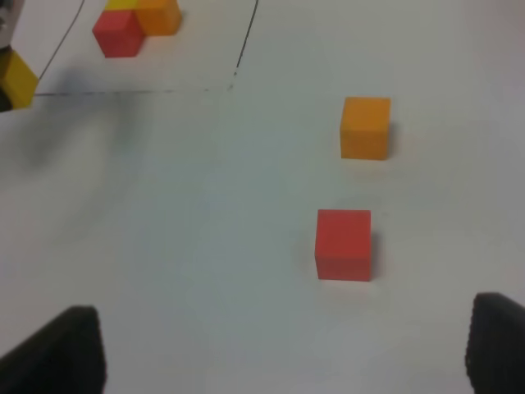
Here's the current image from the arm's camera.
Is the orange cube near (365, 121) too wide for the robot's fingers, which open to 2 cm? Answer in JSON. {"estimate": true}
In terms of width, is the red block near (343, 240) larger than 2 cm? Answer in JSON. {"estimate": true}
To head to the red block near (343, 240), should the yellow block near (19, 82) move down or up in the image? Answer in JSON. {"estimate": "down"}
Please say whether the red block near (343, 240) appears left or right of the yellow block near (19, 82) in the photo. Answer in JSON. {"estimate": "right"}
The orange cube near (365, 121) needs to end up where the yellow block near (19, 82) is; how far left/right, up/down and forward/back should it go by the camera's axes? I need it in centimetres. Count right and down and forward as positive. Answer in JSON. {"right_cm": -28.9, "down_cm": -2.8, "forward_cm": -1.9}
